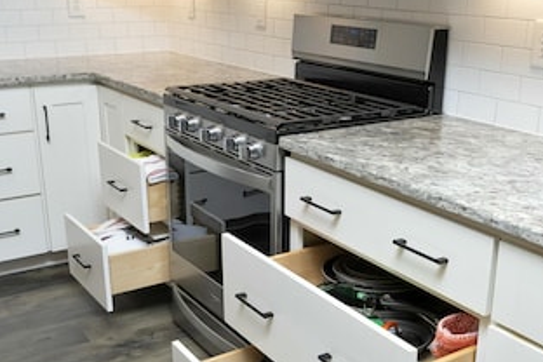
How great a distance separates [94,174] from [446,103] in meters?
1.65

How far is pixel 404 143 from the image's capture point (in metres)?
1.82

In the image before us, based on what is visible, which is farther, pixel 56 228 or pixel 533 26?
pixel 56 228

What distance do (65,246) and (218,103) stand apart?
1330mm

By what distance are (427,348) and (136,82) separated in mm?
1661

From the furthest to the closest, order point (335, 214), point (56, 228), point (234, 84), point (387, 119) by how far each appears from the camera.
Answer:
1. point (56, 228)
2. point (234, 84)
3. point (387, 119)
4. point (335, 214)

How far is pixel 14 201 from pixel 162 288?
712 millimetres

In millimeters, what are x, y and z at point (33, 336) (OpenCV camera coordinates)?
(-851, 560, 2585)

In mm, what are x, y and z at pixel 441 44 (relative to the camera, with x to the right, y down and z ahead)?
(504, -403, 2156)

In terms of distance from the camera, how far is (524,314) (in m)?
1.30

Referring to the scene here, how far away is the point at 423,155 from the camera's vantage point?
1.71 metres

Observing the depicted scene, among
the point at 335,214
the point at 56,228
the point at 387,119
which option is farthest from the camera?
the point at 56,228

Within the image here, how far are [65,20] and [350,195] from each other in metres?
2.31

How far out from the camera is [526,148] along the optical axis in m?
1.80

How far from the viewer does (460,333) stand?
5.03 ft

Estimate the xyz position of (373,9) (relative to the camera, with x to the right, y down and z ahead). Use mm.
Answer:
(340, -569, 2438)

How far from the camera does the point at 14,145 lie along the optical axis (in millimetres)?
2976

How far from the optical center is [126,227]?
286 cm

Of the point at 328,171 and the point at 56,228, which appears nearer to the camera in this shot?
the point at 328,171

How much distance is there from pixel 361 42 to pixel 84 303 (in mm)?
1467

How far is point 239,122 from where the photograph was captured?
2.04 m

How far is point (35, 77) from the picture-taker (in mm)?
2953
